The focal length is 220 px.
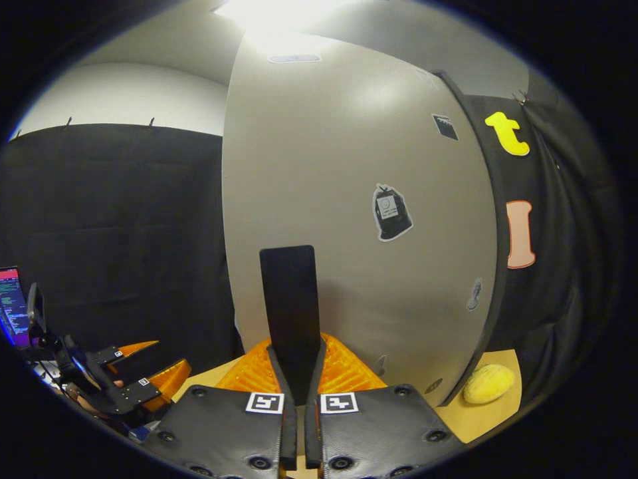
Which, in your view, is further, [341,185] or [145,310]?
[145,310]

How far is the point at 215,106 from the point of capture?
135.2 centimetres

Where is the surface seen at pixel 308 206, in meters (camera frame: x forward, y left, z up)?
(0.167, 0.008, 0.030)

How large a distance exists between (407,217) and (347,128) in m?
0.098

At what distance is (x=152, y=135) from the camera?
485 millimetres

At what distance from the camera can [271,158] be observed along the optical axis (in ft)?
0.566

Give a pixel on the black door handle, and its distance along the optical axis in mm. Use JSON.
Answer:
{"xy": [290, 299], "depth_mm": 124}

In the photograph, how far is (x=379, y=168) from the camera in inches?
6.10

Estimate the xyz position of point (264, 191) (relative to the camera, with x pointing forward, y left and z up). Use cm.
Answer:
(17.5, 4.6, 4.8)

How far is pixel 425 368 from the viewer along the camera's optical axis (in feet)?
0.471

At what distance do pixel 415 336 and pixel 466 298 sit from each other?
56mm

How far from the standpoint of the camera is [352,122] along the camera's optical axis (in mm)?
157

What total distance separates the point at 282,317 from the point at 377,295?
0.077 meters

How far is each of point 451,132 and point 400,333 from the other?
20.6 centimetres

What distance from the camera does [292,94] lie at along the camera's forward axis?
0.164 m

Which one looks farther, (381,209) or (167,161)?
(167,161)

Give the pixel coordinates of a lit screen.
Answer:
(7,302)

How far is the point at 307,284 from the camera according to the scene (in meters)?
0.127

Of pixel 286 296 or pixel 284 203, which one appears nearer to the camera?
pixel 286 296
